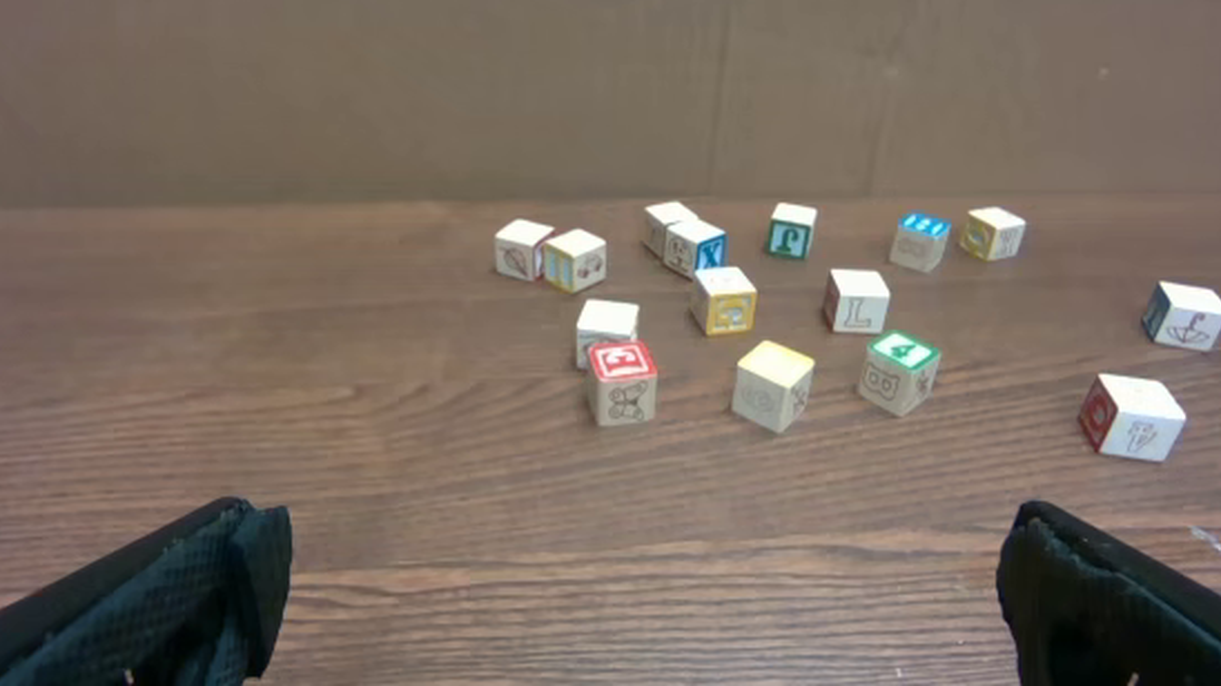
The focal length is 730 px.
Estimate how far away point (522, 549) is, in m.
0.302
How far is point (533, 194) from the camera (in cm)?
63.2
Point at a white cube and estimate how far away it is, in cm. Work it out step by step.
Position in the image: (1184, 319)
Opposite edges: (1180, 345), (1190, 285)
Span in the image = √((1190 - 1180)² + (345 - 285)²) = 61 px
Real span ≈ 3.8 cm
Depth = focal length × real span / span in the image = 730 × 3.8 / 61 = 45.5 cm
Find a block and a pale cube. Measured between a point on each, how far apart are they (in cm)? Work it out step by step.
Block: at (1130, 415), depth ≈ 35.0 cm
Pale cube: at (520, 239), depth ≈ 48.6 cm
Gap in the image plane ≈ 32.9 cm
Depth gap = 48.6 - 35.0 = 13.6 cm
Distance = √(gap in the image plane² + depth gap²) = √(32.9² + 13.6²) = 35.6 cm
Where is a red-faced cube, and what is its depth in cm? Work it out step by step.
Position in the image: (620, 361)
Opposite edges: (622, 344), (622, 424)
Span in the image = 424 - 344 = 80 px
Real span ≈ 4.1 cm
Depth = focal length × real span / span in the image = 730 × 4.1 / 80 = 37.4 cm
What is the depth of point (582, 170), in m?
0.625
